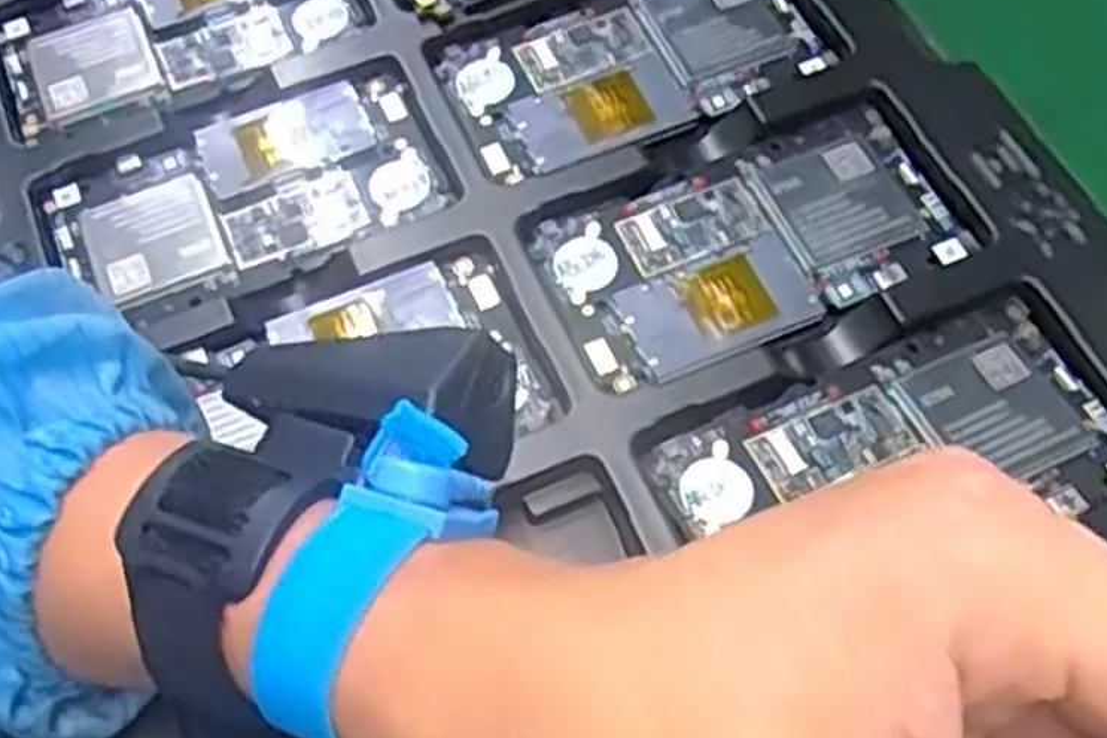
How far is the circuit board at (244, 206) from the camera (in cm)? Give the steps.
Opposite edges: (58, 261), (426, 127)
Actual span ≈ 13.2 cm
Apparent span = √((426 - 58)² + (261 - 127)²) = 392 px
Focal length ≈ 1140 px
Depth = focal length × actual span / apparent span = 1140 × 13.2 / 392 = 38.4 cm
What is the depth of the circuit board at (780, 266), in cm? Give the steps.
Opposite edges: (561, 315), (930, 180)
Actual span ≈ 12.4 cm
Apparent span = √((930 - 561)² + (315 - 180)²) = 393 px
Depth = focal length × actual span / apparent span = 1140 × 12.4 / 393 = 36.0 cm
